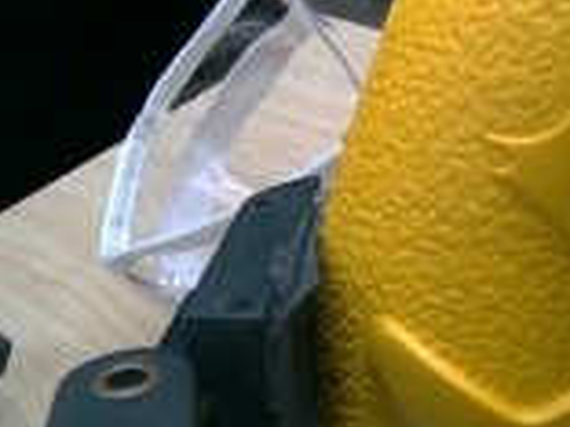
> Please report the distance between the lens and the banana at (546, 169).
0.066 m.
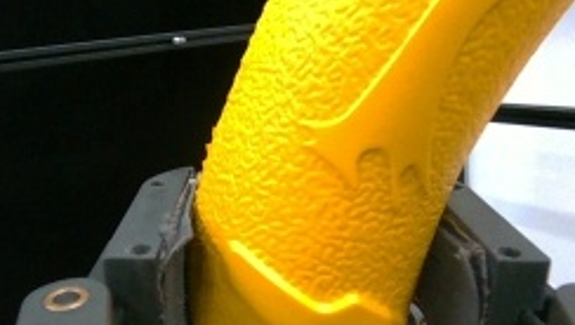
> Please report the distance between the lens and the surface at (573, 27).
1.503 m.
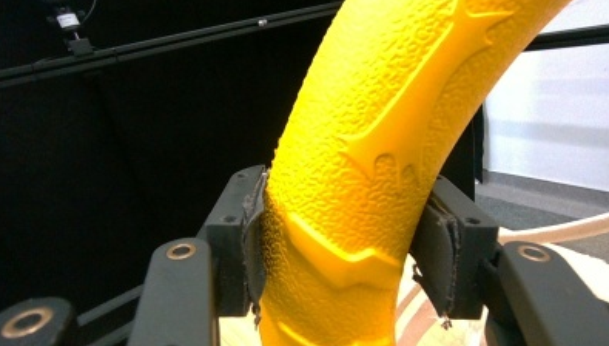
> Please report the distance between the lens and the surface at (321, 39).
1.299 m.
